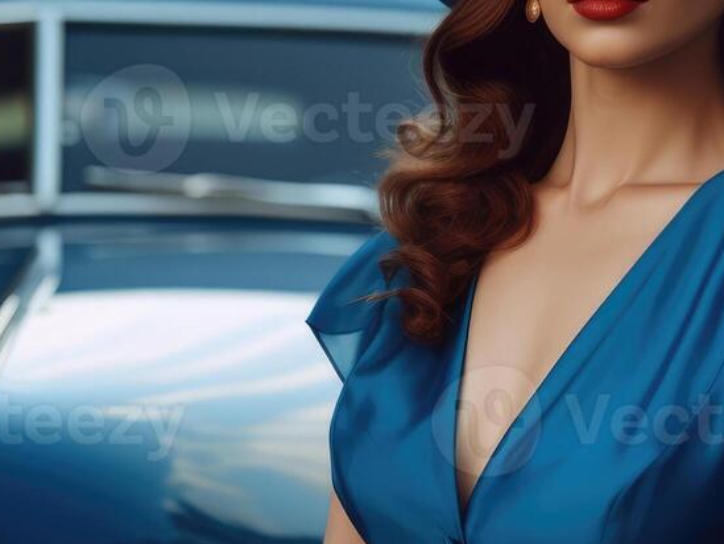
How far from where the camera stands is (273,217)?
379 centimetres

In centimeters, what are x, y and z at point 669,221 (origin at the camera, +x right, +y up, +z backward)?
(27, 4, -187)

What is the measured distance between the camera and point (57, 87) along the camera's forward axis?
385 cm

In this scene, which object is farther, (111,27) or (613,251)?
(111,27)

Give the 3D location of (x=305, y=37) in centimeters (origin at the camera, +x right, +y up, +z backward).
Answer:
(-10, 43, -392)

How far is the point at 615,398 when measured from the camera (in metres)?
1.76

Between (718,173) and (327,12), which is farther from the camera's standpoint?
(327,12)

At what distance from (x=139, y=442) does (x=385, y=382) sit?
0.82 metres

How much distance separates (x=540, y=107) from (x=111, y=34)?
1.93 metres

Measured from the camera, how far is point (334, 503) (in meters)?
1.98

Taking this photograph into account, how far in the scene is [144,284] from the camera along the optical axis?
328 cm

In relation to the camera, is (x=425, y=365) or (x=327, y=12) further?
(x=327, y=12)

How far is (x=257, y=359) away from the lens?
2.94 meters

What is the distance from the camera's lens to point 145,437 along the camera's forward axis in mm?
2691

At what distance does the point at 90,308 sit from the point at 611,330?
148cm

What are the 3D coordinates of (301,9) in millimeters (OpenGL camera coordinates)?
(-111, 481, -3943)

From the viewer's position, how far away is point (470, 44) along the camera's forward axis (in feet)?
6.83

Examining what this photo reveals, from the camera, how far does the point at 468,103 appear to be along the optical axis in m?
2.08

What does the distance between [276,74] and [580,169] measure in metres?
2.00

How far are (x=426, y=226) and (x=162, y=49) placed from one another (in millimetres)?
1954

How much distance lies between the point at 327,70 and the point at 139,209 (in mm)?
425
